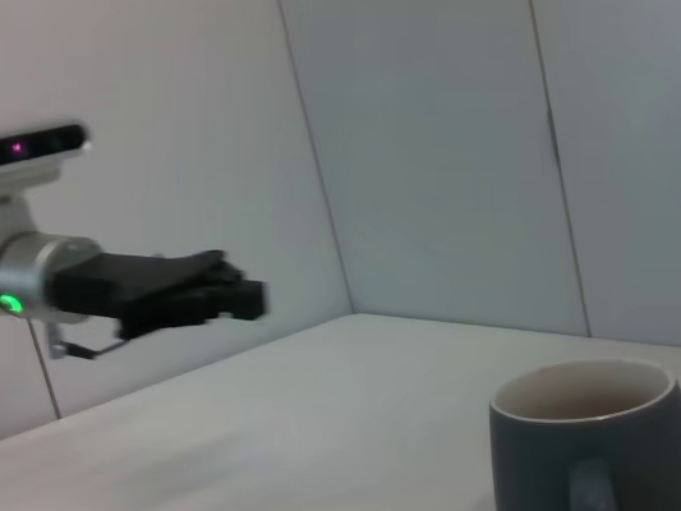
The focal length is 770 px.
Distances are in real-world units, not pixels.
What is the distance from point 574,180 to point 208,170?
1.433ft

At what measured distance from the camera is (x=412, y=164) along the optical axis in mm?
813

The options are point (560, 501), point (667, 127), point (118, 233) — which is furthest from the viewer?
point (118, 233)

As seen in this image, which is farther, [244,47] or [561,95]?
[244,47]

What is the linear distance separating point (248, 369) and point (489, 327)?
263mm

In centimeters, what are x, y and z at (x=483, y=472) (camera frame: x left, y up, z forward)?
(-8.8, -13.3, 47.3)

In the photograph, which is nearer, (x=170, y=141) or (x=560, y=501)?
(x=560, y=501)

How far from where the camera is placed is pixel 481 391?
61.3cm

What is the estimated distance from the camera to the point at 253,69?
3.059ft

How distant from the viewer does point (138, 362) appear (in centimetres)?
86.9

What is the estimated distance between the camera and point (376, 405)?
0.635 metres

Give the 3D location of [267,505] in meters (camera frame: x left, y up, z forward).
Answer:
(0.046, -0.159, 0.494)

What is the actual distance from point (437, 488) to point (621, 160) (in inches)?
11.86

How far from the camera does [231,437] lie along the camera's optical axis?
640 mm

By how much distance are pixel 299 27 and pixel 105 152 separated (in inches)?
10.47

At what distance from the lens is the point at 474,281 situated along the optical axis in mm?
785

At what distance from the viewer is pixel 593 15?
0.585 metres

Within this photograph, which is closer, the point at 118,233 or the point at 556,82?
the point at 556,82

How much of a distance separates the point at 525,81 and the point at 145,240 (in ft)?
1.477

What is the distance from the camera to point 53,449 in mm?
720

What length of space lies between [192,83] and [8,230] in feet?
1.354

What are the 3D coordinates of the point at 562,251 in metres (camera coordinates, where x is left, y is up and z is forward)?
(-0.196, 0.004, 0.677)

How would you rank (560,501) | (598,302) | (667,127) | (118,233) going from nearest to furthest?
(560,501), (667,127), (598,302), (118,233)
